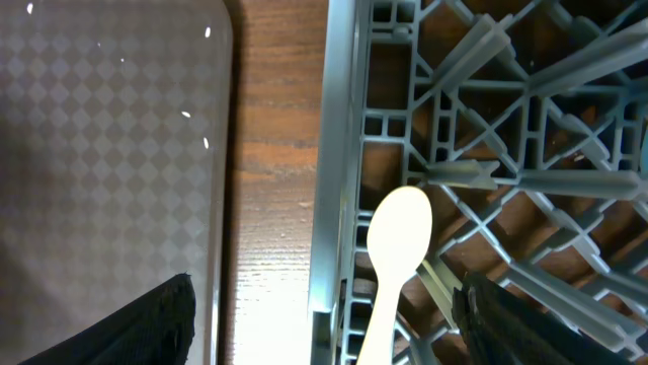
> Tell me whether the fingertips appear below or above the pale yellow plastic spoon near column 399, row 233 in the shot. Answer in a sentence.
The fingertips appear below the pale yellow plastic spoon near column 399, row 233 in the shot.
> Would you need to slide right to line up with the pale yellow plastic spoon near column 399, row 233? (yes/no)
Yes
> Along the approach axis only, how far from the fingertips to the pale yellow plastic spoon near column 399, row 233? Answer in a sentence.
Measured along the approach axis, the fingertips are short of the pale yellow plastic spoon near column 399, row 233 by 0.075 m.
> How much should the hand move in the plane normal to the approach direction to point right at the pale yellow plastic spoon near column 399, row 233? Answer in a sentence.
The gripper should go 0.041 m to the right and 0.026 m down.
